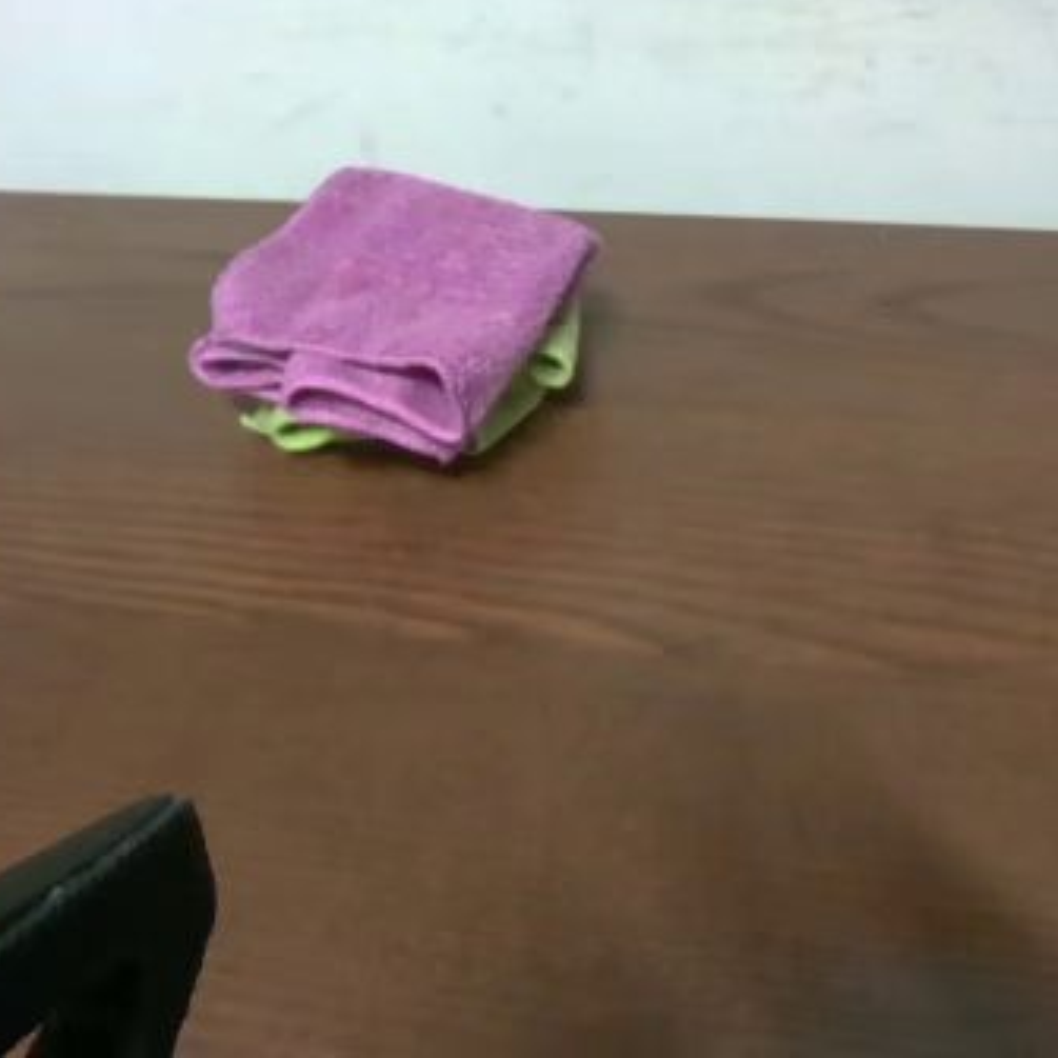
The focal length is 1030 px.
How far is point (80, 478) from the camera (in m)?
0.401
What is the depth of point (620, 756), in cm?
29.6
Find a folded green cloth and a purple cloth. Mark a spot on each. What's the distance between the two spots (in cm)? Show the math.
Folded green cloth: at (513, 412), depth ≈ 41.0 cm
Purple cloth: at (396, 298), depth ≈ 39.9 cm
Offset across the image ≈ 6.2 cm
Depth offset = 41.0 − 39.9 = 1.1 cm
Total distance = √(offset across the image² + depth offset²) = √(6.2² + 1.1²) = 6.3 cm
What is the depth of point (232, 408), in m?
0.439
